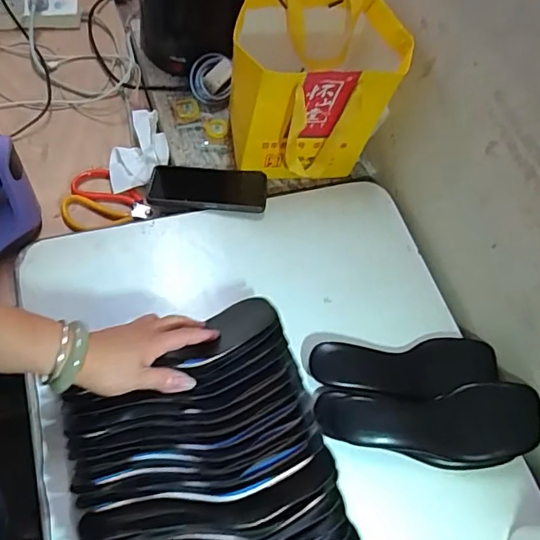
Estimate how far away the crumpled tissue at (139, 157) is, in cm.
74.5
